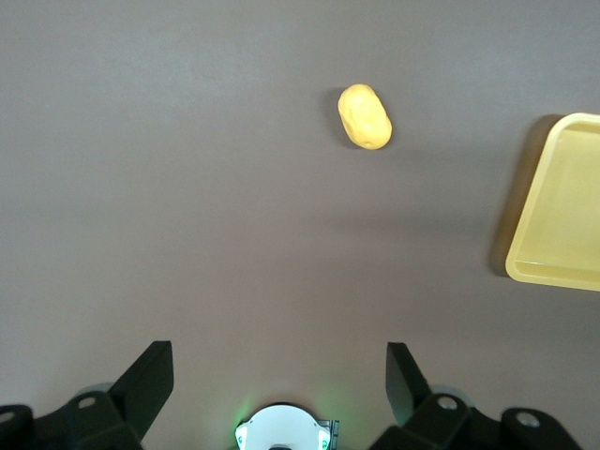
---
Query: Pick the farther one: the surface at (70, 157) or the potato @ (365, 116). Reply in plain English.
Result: The more distant is the surface at (70, 157).
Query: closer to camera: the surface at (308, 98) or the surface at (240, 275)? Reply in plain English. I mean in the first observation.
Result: the surface at (308, 98)
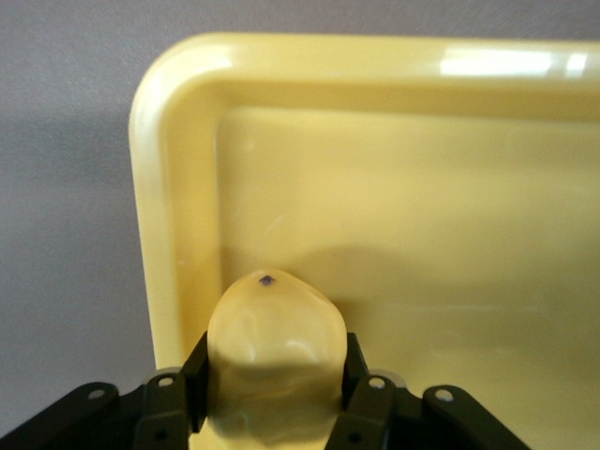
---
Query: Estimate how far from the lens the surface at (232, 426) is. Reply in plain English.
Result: The camera is 11.6 cm from the surface at (232, 426).
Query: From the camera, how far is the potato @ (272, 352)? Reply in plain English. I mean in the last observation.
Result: 11.3 cm, roughly.
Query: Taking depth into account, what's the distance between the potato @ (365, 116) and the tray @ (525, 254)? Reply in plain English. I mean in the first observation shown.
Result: It's about 35.1 cm.
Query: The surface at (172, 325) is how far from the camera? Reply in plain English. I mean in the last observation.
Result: 17.5 cm or so.
